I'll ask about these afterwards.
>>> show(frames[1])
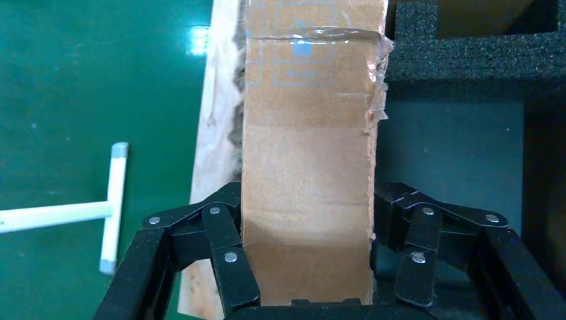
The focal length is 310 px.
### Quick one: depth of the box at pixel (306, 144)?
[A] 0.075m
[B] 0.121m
B

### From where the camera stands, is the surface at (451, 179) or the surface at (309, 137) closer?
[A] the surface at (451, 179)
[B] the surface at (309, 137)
B

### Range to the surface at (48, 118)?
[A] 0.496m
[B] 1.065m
A

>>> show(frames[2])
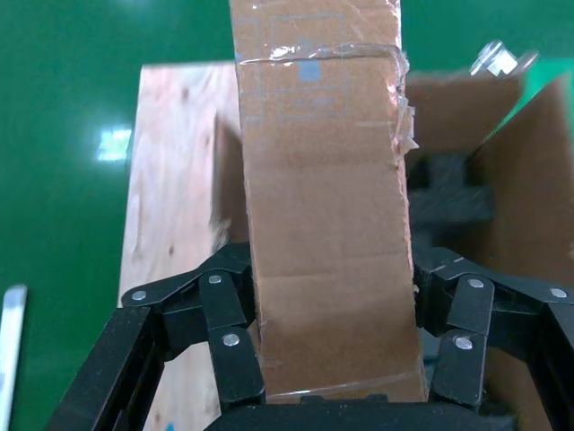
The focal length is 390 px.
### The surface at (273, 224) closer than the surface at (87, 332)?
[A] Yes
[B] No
A

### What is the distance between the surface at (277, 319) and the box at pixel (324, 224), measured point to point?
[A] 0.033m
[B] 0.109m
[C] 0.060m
A

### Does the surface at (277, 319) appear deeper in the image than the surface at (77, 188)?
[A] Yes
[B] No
B

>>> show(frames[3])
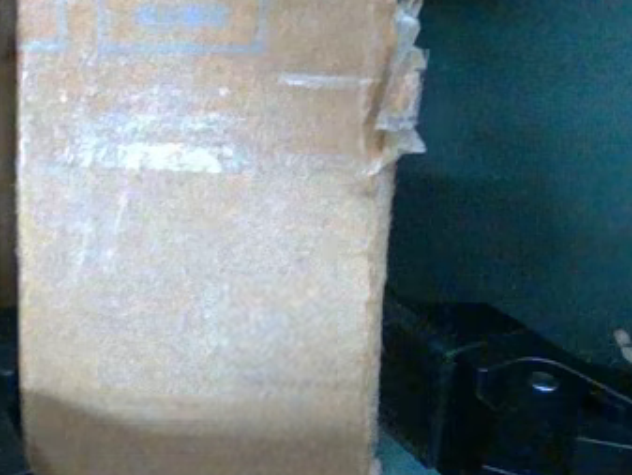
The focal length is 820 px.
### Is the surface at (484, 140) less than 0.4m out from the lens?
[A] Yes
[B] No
A

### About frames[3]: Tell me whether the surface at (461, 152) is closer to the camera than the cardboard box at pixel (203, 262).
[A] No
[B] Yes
A

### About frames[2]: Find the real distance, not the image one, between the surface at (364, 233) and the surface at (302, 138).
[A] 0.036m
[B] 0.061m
A

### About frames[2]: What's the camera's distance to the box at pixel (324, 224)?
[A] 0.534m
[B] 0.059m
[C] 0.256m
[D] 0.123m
D

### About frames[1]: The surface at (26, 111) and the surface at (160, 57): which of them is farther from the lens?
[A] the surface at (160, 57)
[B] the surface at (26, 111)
B

